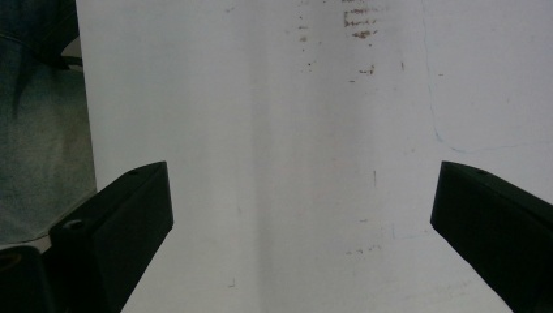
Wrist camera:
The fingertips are 13.7 centimetres off the table.
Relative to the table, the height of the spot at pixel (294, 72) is 0.0 centimetres.
